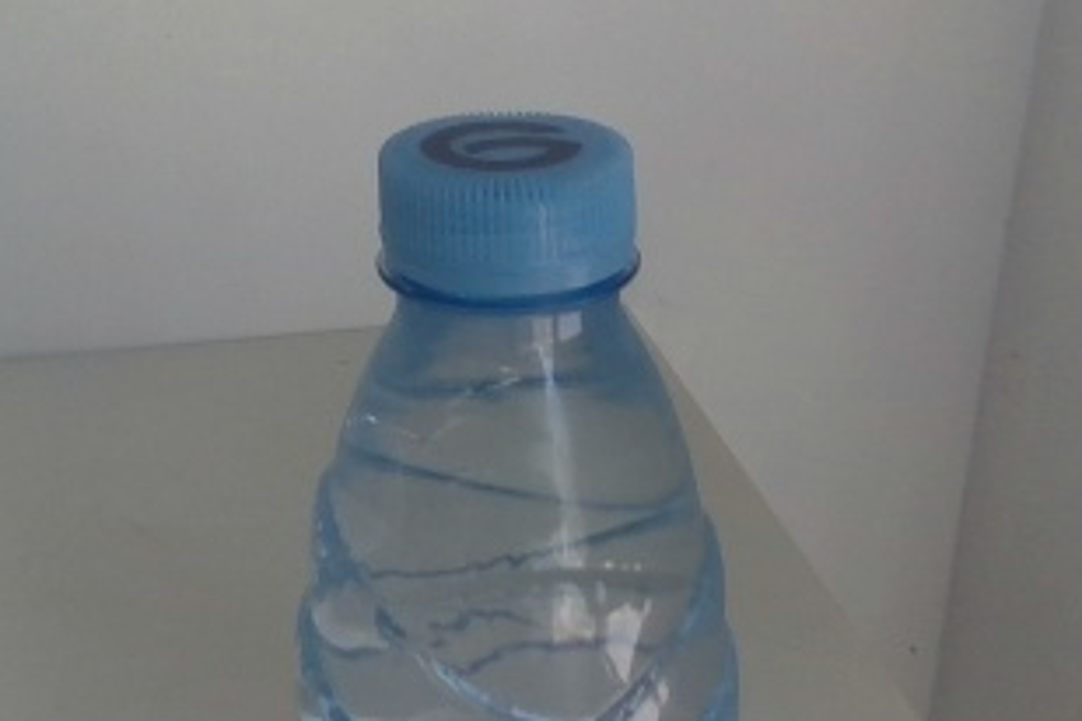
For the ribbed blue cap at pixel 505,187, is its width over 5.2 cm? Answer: No
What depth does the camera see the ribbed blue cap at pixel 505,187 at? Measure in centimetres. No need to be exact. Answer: 18 cm
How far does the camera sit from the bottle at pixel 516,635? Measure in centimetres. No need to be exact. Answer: 20 cm
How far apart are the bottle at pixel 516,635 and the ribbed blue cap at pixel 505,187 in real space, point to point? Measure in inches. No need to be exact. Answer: 2 in
